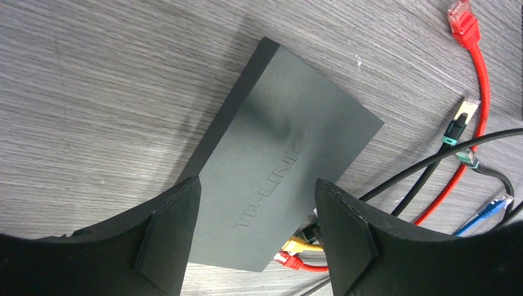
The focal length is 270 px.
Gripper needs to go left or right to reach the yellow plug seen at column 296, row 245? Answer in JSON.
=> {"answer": "right"}
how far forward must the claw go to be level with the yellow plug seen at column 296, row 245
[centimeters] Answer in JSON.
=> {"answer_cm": 0.5}
